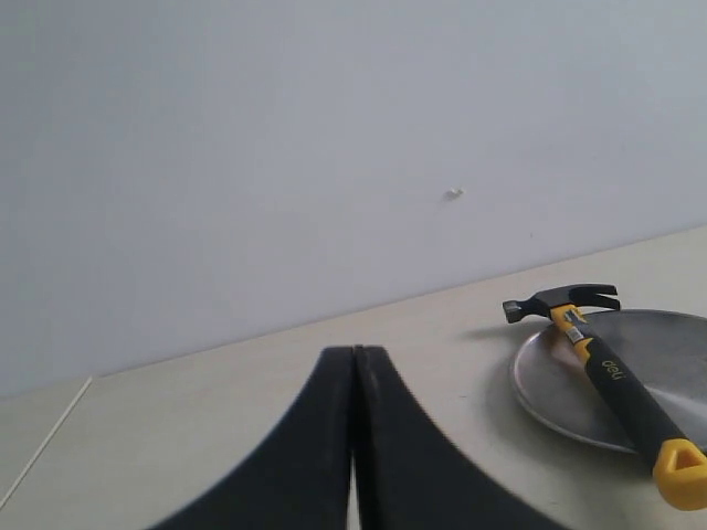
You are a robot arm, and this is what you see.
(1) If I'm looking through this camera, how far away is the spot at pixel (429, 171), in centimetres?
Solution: Approx. 66.1 cm
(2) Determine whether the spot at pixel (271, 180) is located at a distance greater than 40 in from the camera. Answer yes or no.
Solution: No
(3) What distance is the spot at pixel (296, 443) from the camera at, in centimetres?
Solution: Approx. 7.8 cm
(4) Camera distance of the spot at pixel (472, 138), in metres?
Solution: Approx. 0.650 m
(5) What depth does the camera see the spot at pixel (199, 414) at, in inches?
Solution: Approx. 22.4 in
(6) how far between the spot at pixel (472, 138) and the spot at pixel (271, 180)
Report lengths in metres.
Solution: Approx. 0.245 m
